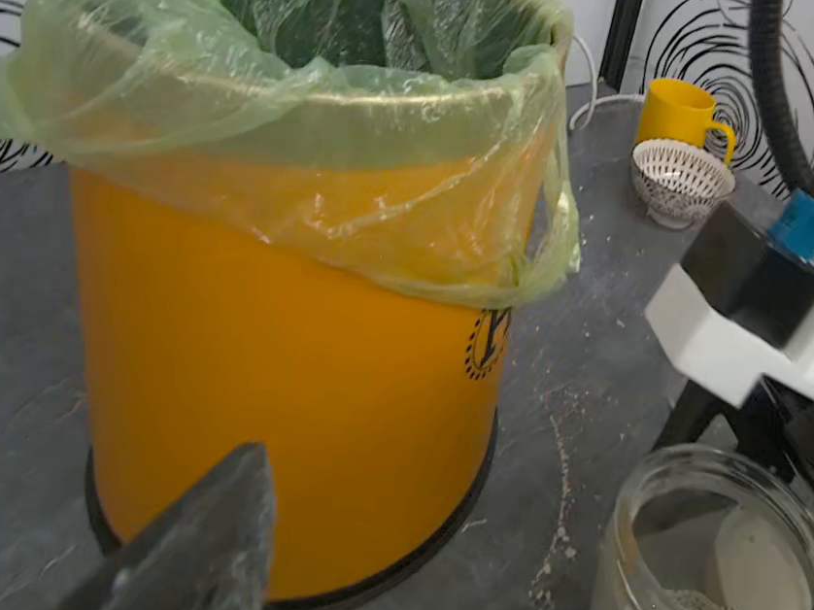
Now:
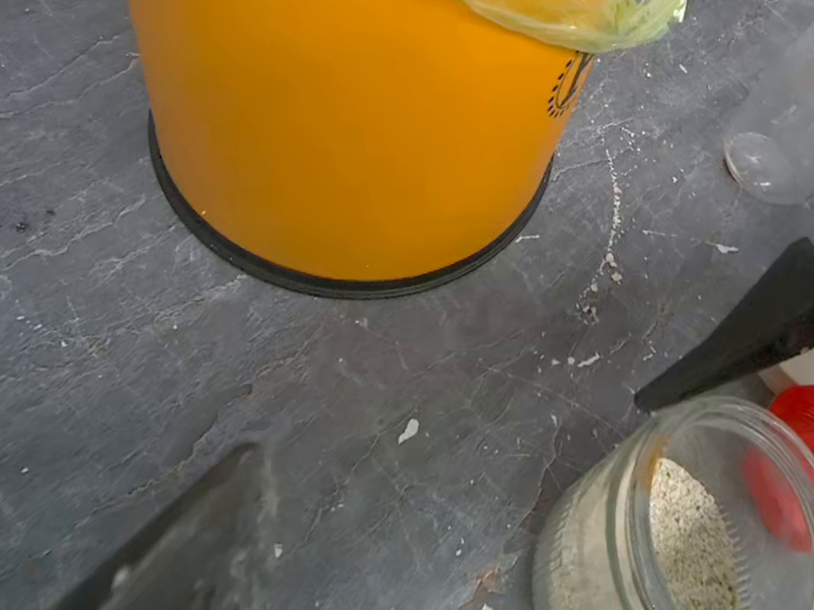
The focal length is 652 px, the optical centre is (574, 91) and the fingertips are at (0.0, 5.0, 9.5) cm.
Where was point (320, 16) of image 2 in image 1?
[248, 310]
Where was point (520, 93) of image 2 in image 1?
[433, 355]
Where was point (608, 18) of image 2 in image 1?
[503, 275]
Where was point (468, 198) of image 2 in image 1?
[401, 483]
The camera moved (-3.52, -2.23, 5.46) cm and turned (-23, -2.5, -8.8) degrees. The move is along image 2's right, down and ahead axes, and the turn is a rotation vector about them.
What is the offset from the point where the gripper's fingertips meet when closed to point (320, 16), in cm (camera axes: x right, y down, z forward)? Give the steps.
Match in image 1: (248, 310)
Lens distortion: small
With the camera's turn undone = (248, 310) rotated by (23, 2.5, 8.8) degrees = (285, -7)
Disparity in x = 285 − 320 = -35 px
Pixels from centre = 285 − 574 = -289 px
Depth = (focal length × move right − pixels from centre × move ahead) / disparity = (652 × (-3.52) − (-289) × 5.46) / (-35) = (-2295.04 − (-1577.94)) / (-35) = -717.1 / (-35) = 20.5 cm
Right of the camera ≈ -8.0 cm
Down from the camera ≈ -2.2 cm
Offset = (right, down, depth) − fingertips = (-8.0, -2.2, 20.5) − (0.0, 5.0, 9.5) = (-8.0, -7.2, 11.0) cm
Between the fingers? no
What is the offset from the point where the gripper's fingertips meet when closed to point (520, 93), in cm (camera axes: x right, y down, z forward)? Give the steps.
Match in image 1: (433, 355)
Lens distortion: small
With the camera's turn undone = (433, 355) rotated by (23, 2.5, 8.8) degrees = (455, 60)
Disparity in x = 455 − 520 = -65 px
Pixels from centre = 455 − 574 = -119 px
Depth = (focal length × move right − pixels from centre × move ahead) / disparity = (652 × (-3.52) − (-119) × 5.46) / (-65) = (-2295.04 − (-649.74)) / (-65) = -1645.3 / (-65) = 25.3 cm
Right of the camera = (x − centre x) × depth / focal length = (520 − 574) × 25.3 / 652 = -2.1 cm
Down from the camera = (y − centre y) × depth / focal length = (93 − 91) × 25.3 / 652 = 0.1 cm
Offset = (right, down, depth) − fingertips = (-2.1, 0.1, 25.3) − (0.0, 5.0, 9.5) = (-2.1, -4.9, 15.8) cm
Between the fingers? no
